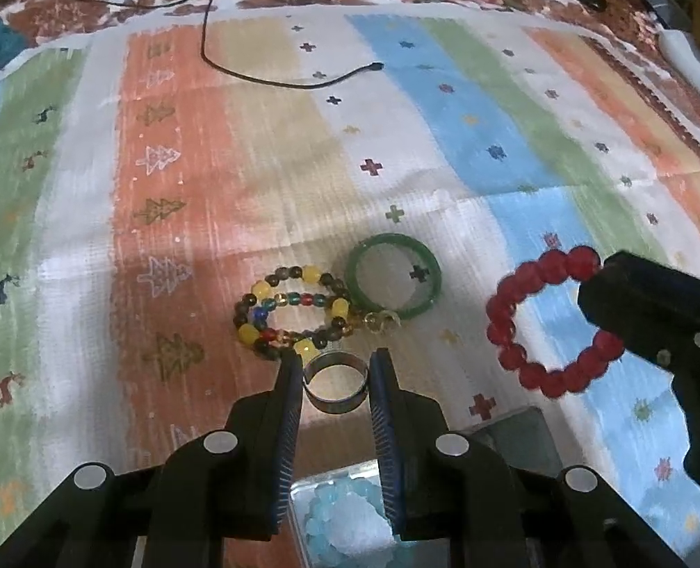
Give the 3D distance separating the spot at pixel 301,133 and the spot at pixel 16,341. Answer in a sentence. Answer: In the real scene, the spot at pixel 301,133 and the spot at pixel 16,341 are separated by 31.6 centimeters, point to point.
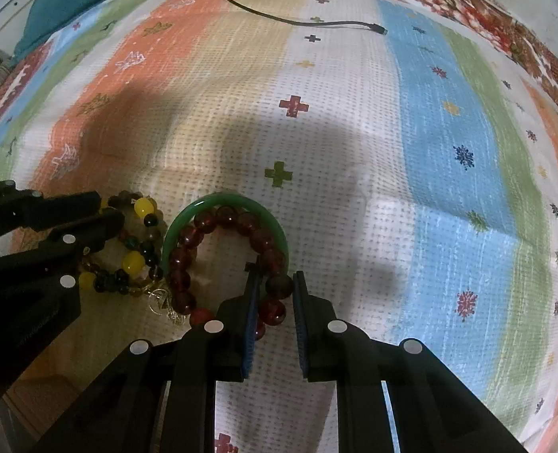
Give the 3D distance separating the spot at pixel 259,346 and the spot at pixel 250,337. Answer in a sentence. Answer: In the real scene, the spot at pixel 259,346 and the spot at pixel 250,337 are separated by 4.8 centimeters, point to point.
